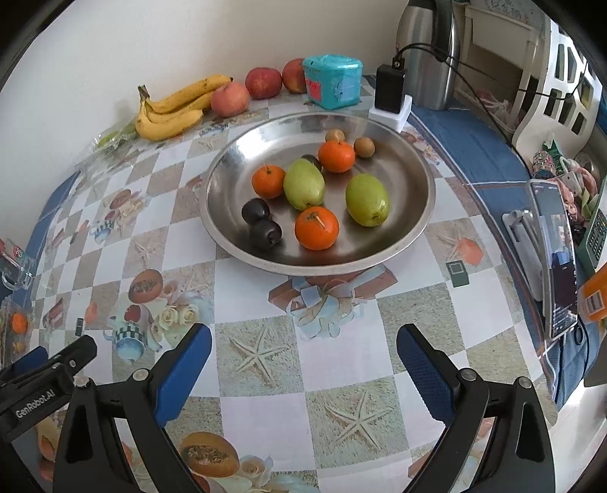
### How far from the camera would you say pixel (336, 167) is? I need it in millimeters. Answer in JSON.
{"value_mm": 228}

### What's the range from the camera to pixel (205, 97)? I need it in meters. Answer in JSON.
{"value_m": 0.346}

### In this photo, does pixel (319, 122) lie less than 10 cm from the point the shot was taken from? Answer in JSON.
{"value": false}

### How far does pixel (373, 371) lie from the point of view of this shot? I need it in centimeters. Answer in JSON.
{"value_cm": 15.1}

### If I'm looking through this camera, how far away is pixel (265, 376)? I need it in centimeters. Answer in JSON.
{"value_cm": 15.8}

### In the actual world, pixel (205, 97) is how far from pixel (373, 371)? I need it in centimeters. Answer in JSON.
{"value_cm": 50.7}

